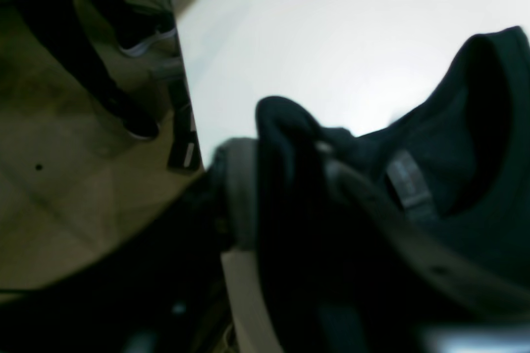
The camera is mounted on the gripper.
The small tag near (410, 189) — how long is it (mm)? 46 millimetres
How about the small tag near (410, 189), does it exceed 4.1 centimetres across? no
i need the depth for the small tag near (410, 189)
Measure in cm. 17.0 centimetres
